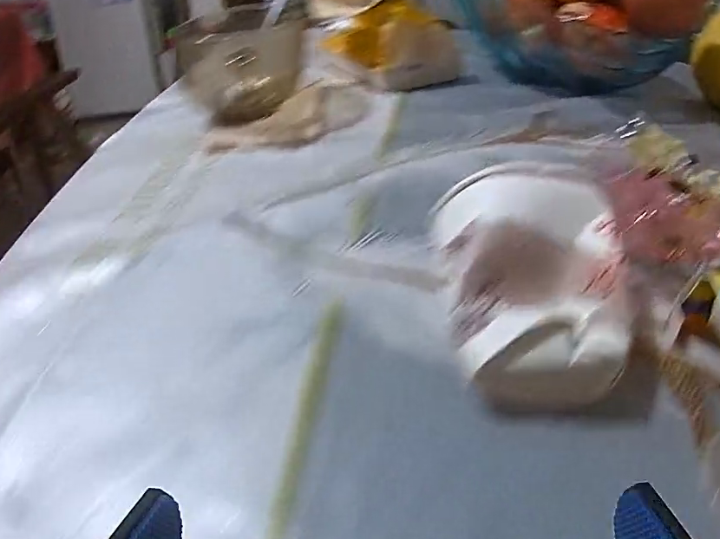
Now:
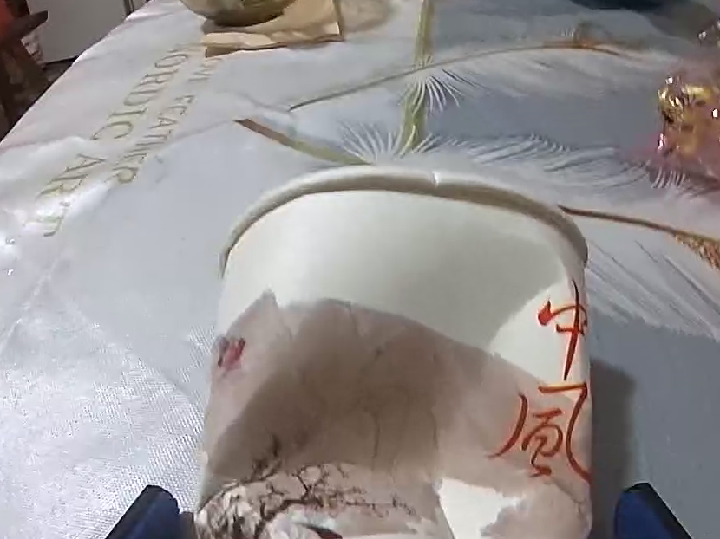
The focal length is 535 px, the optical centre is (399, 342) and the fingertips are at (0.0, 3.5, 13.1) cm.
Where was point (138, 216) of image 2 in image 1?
[145, 291]
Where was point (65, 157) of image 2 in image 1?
[89, 238]
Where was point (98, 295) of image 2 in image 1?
[114, 349]
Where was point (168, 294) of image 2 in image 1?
[167, 352]
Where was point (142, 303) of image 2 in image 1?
[144, 358]
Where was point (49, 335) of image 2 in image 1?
[74, 377]
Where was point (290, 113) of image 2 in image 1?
[265, 211]
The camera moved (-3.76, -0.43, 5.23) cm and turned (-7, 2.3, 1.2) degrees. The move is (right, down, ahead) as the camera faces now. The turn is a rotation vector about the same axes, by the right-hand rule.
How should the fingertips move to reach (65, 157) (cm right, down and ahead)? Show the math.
Match in image 1: (89, 238)
Lens distortion: too large to triangulate
Depth by eye ~ 19.9 cm
Right of the camera ~ -15.2 cm
Down from the camera ~ -8.5 cm
Offset = (right, down, depth) - fingertips = (-15.2, -8.5, 19.9) - (0.0, 3.5, 13.1) = (-15.2, -12.0, 6.8) cm
If I closed now, would that point be between the fingertips? no
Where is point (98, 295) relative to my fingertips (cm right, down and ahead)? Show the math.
Match in image 1: (114, 349)
Lens distortion: too large to triangulate
Depth by eye ~ 15.0 cm
Right of the camera ~ -9.5 cm
Down from the camera ~ -1.5 cm
Offset = (right, down, depth) - fingertips = (-9.5, -1.5, 15.0) - (0.0, 3.5, 13.1) = (-9.5, -5.0, 1.9) cm
If I closed now, would that point be between the fingertips? no
